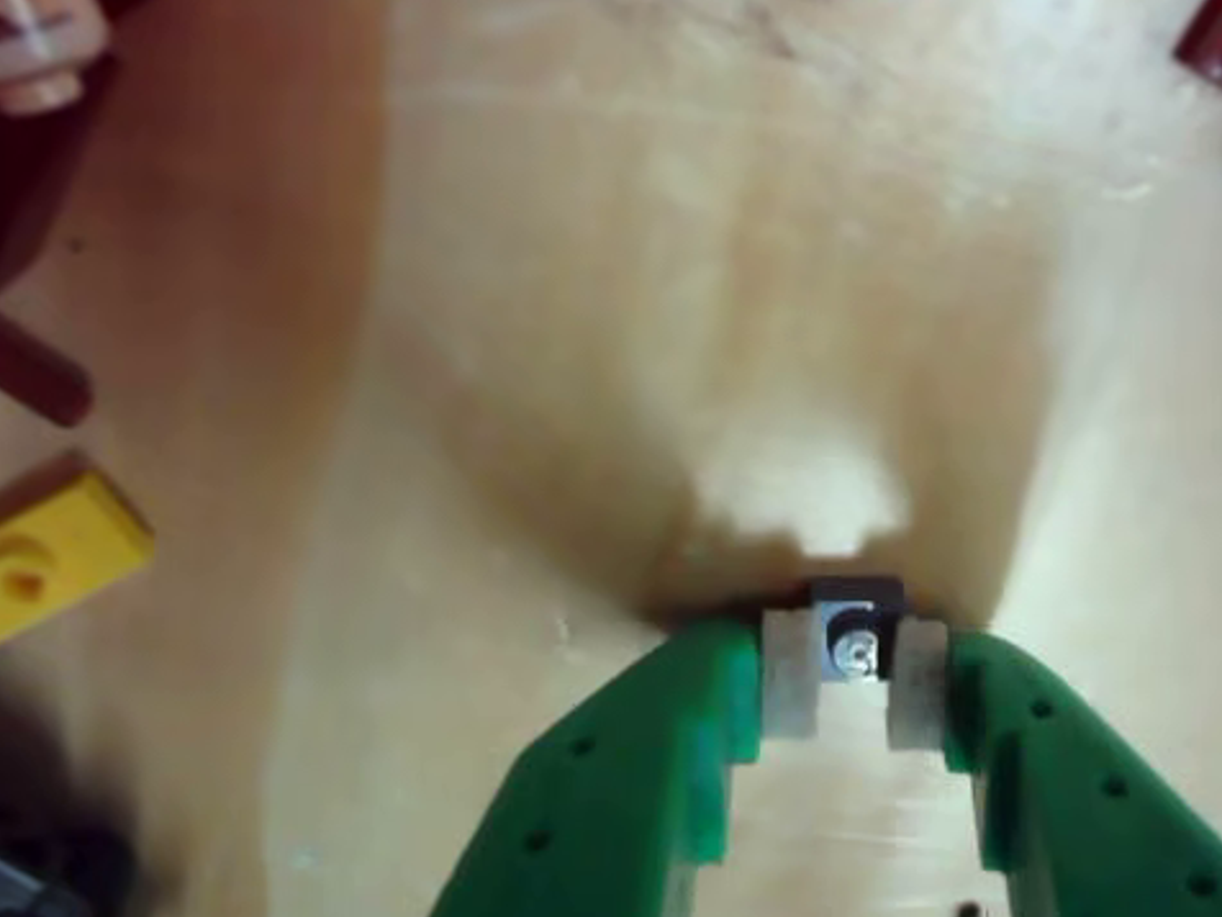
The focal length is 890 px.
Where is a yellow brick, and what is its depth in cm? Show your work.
Location: (80, 540)
Edge pixels: (10, 519), (61, 609)
Size in the image = sqrt((61 - 10)^2 + (609 - 519)^2) = 103 px
Physical size ≈ 1.1 cm
Distance = focal length * physical size / size in the image = 890 * 1.1 / 103 = 9.5 cm
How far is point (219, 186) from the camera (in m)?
0.087
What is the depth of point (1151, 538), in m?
0.107
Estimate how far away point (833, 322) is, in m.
0.095
